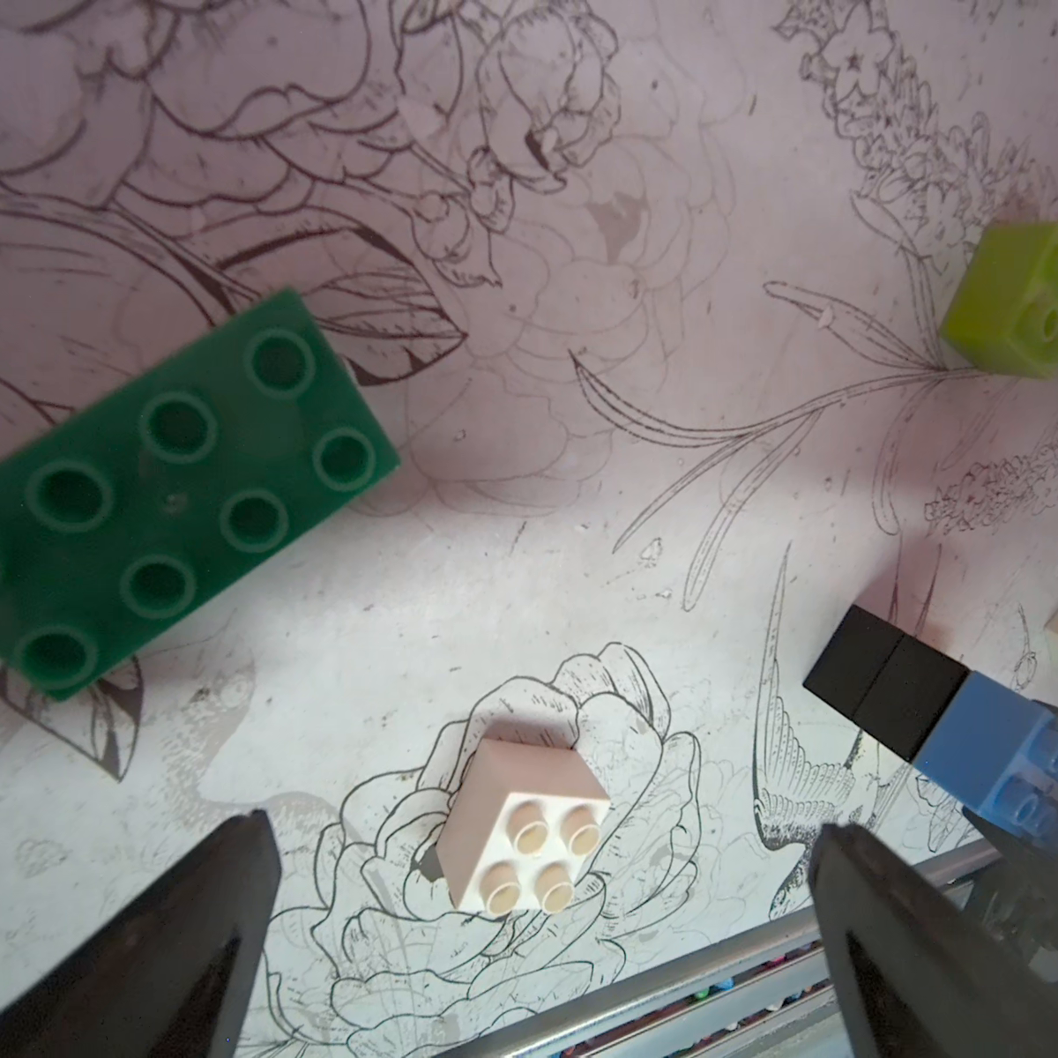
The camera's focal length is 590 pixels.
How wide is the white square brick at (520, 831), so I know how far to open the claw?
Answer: 1.4 in.
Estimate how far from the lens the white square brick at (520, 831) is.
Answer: 5.3 in.
